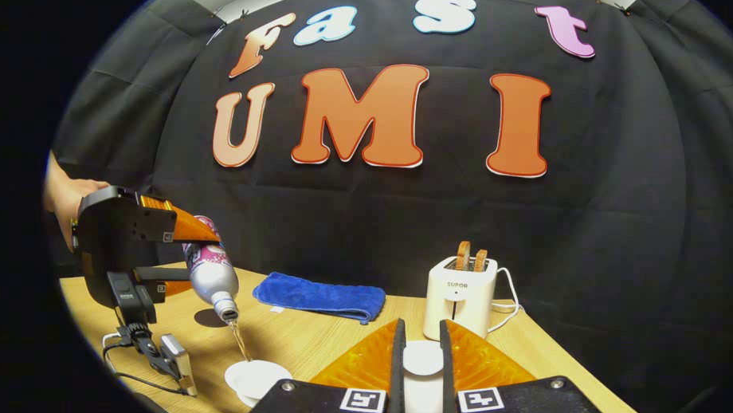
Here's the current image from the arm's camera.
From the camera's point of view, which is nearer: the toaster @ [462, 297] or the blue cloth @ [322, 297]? the toaster
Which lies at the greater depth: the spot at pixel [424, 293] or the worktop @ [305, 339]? the spot at pixel [424, 293]
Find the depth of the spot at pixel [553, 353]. 27.4 centimetres
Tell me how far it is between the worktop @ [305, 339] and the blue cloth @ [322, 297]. 17.4 centimetres
